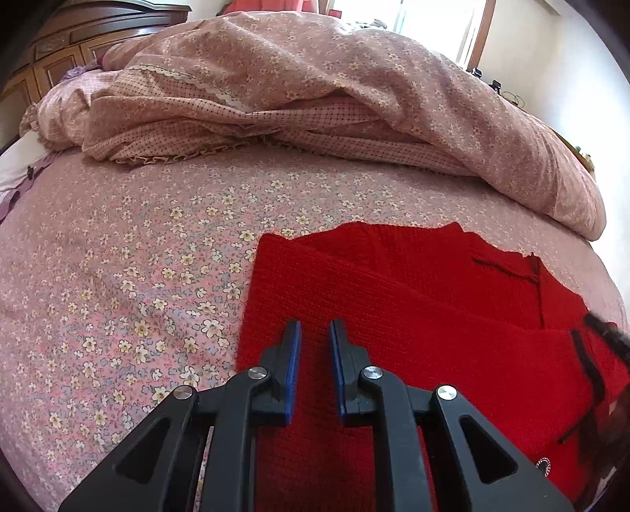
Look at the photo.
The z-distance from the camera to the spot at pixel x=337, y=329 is 11cm.
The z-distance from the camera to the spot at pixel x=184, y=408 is 6cm.
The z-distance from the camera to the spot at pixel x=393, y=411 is 6cm.
